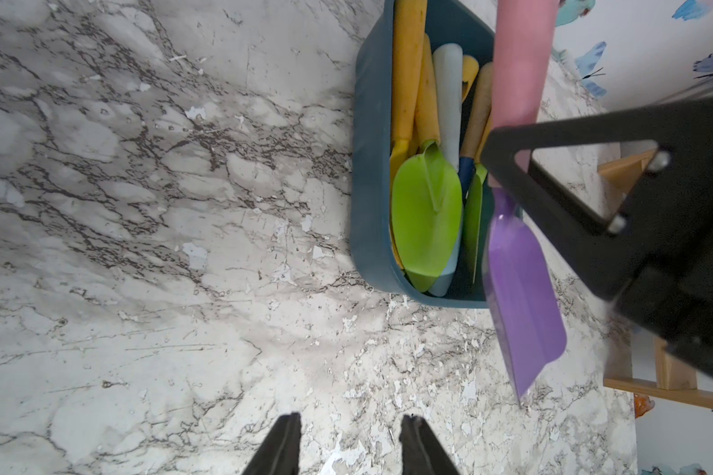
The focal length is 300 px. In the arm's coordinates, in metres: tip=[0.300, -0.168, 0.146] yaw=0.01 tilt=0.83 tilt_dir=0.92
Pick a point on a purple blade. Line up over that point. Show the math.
Purple blade: pixel (518, 286)
Going straight down, the gripper lands at: (241, 366)
Error right in the image ≈ 0.091 m
Error up in the image ≈ 0.045 m
Image right, in the arm's axes = (cos(yaw), sin(yaw)) = (cos(0.01), sin(0.01)) = (1.000, 0.010)
Image up, in the arm's axes = (-sin(yaw), cos(yaw)) = (-0.010, 1.000)
Move = error right × image right + error up × image up = 0.091 × (1.000, 0.010) + 0.045 × (-0.010, 1.000) = (0.091, 0.046) m
New position = tip + move = (0.300, -0.168) + (0.091, 0.046) = (0.391, -0.122) m
Distance to move = √(0.091² + 0.046²) = 0.102 m
Already lined up (within 0.02 m)? 0.102 ≥ 0.02, so no
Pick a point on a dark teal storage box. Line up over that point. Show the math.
Dark teal storage box: pixel (452, 24)
Going straight down, the gripper lands at: (241, 366)
Error right in the image ≈ 0.156 m
Error up in the image ≈ 0.274 m
Image right, in the arm's axes = (cos(yaw), sin(yaw)) = (cos(0.01), sin(0.01)) = (1.000, 0.010)
Image up, in the arm's axes = (-sin(yaw), cos(yaw)) = (-0.010, 1.000)
Move = error right × image right + error up × image up = 0.156 × (1.000, 0.010) + 0.274 × (-0.010, 1.000) = (0.153, 0.276) m
New position = tip + move = (0.300, -0.168) + (0.153, 0.276) = (0.453, 0.108) m
Distance to move = √(0.153² + 0.276²) = 0.316 m
Already lined up (within 0.02 m)? 0.316 ≥ 0.02, so no
